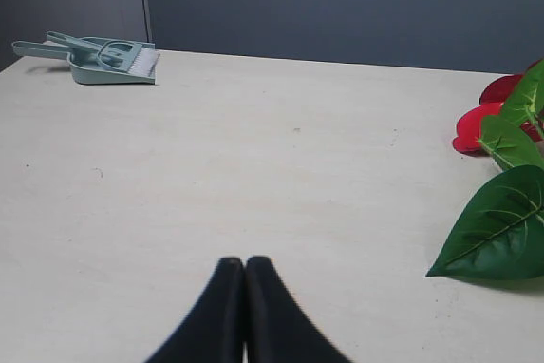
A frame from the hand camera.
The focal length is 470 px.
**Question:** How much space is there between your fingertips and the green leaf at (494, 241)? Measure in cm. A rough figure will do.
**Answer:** 28 cm.

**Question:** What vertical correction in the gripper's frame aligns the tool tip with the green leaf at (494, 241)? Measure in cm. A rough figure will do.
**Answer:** Down by 9 cm.

